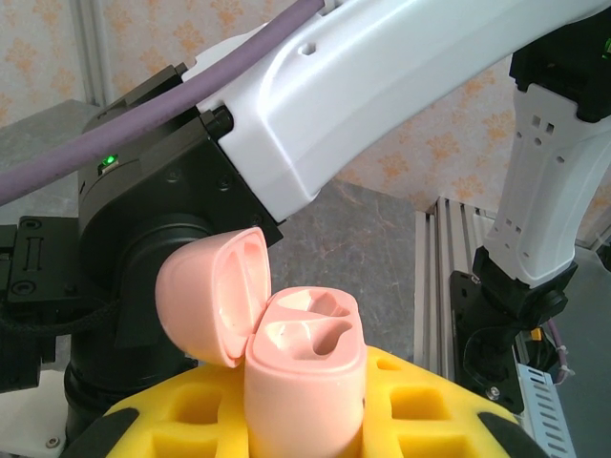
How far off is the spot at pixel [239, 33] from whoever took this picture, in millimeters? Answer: 650
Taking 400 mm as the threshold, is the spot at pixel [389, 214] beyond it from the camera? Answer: yes
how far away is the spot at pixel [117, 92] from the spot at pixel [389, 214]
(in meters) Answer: 0.612
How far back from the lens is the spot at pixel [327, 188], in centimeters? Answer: 66.6
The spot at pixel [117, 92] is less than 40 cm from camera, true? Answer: no
